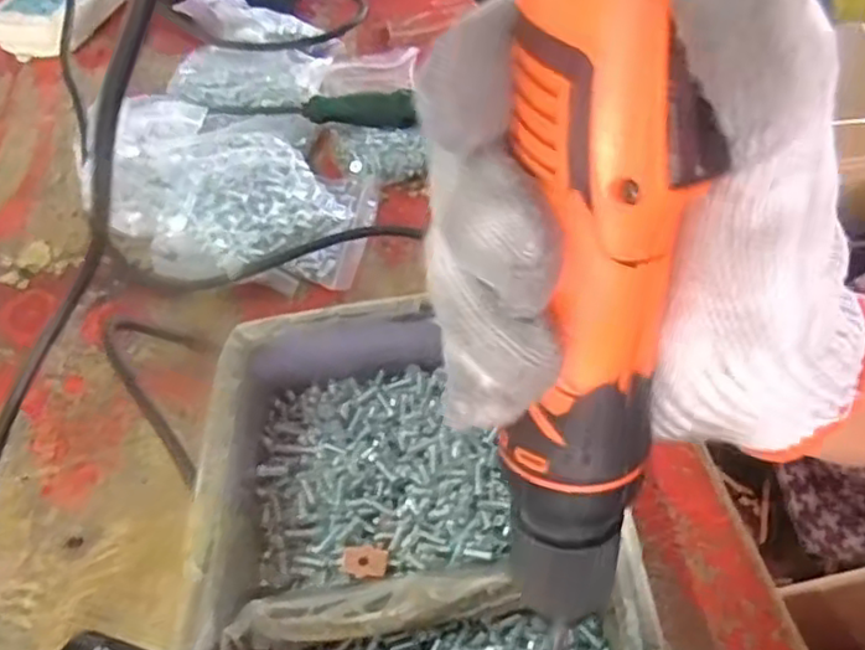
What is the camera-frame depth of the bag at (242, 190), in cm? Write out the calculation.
Opposite edges: (111, 179), (373, 219)
True size across the view ~ 18.0 cm
Size in the image = sqrt((373 - 111)**2 + (219 - 179)**2) = 265 px
Focal length ~ 770 px
Distance from the camera = focal length * true size / size in the image = 770 * 18.0 / 265 = 52.3 cm
